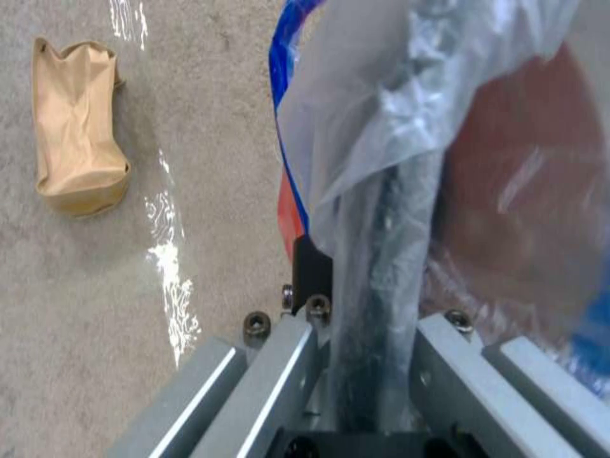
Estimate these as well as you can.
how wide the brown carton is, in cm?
About 8.6 cm.
